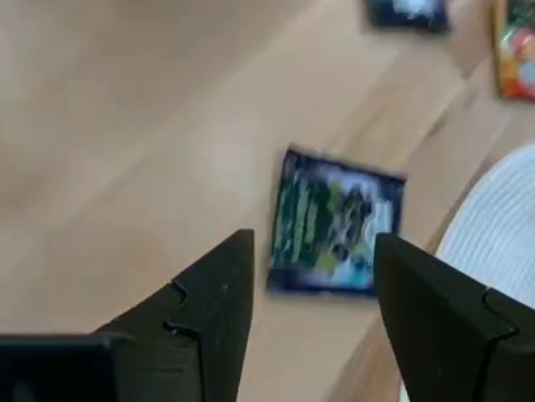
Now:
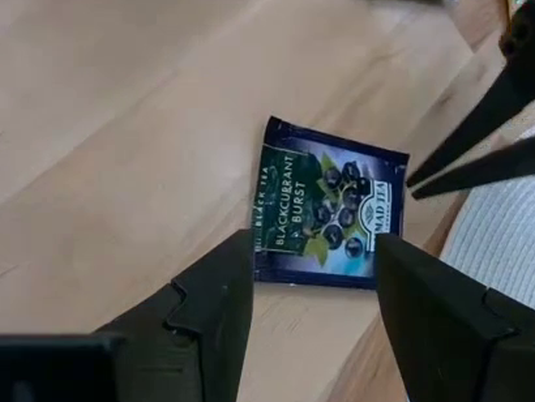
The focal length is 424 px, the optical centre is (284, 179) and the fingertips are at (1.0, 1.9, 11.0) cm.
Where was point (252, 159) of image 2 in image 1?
[272, 182]
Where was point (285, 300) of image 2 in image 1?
[299, 308]
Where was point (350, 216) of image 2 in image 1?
[355, 234]
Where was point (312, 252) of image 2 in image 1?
[322, 266]
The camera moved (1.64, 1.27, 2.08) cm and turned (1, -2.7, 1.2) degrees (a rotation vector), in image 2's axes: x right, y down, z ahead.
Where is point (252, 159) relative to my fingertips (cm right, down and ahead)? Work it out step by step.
Same point in image 1: (272, 182)
Lens distortion: small
Corrected for the turn = (272, 182) rotated by (-1, 2.7, -1.2) degrees = (292, 189)
Shift in x = 292 - 252 = 40 px
Pixels from centre = 292 - 284 = 8 px
Depth = (focal length * move right - pixels from centre * move ahead) / shift = (424 * 1.64 - 8 * 2.08) / 40 = (695.36 - 16.64) / 40 = 678.72 / 40 = 17.0 cm
Right of the camera = (x - centre x) * depth / focal length = (252 - 284) * 17.0 / 424 = -1.3 cm
Down from the camera = (y - centre y) * depth / focal length = (159 - 179) * 17.0 / 424 = -0.8 cm
Offset = (right, down, depth) - fingertips = (-1.3, -0.8, 17.0) - (1.0, 1.9, 11.0) = (-2.3, -2.7, 6.0) cm
Would closing now pinch that exact spot? no
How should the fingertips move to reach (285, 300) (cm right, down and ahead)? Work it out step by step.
Same point in image 1: (299, 308)
Lens distortion: small
Corrected for the turn = (299, 308) rotated by (-1, 2.7, -1.2) degrees = (322, 316)
Shift in x = 322 - 285 = 37 px
Pixels from centre = 322 - 284 = 38 px
Depth = (focal length * move right - pixels from centre * move ahead) / shift = (424 * 1.64 - 38 * 2.08) / 37 = (695.36 - 79.04) / 37 = 616.32 / 37 = 16.7 cm
Right of the camera = (x - centre x) * depth / focal length = (285 - 284) * 16.7 / 424 = 0.0 cm
Down from the camera = (y - centre y) * depth / focal length = (300 - 179) * 16.7 / 424 = 4.8 cm
Offset = (right, down, depth) - fingertips = (0.0, 4.8, 16.7) - (1.0, 1.9, 11.0) = (-1.0, 2.9, 5.7) cm
Would closing now pinch that exact spot? no
